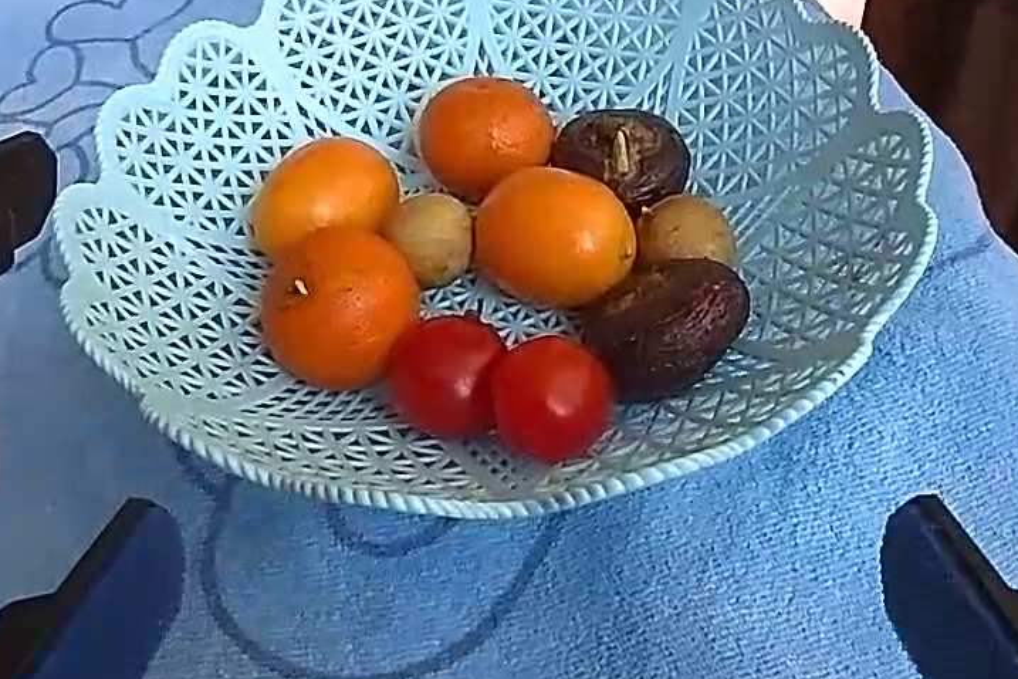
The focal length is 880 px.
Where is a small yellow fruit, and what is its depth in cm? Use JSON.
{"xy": [428, 226], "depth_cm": 22.0}
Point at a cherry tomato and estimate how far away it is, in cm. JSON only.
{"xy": [553, 394], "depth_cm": 17.8}
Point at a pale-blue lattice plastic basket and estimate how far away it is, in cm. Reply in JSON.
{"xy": [774, 91], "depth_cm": 24.6}
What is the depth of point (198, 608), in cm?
16.6
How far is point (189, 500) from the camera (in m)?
0.189
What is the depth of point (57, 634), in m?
0.074
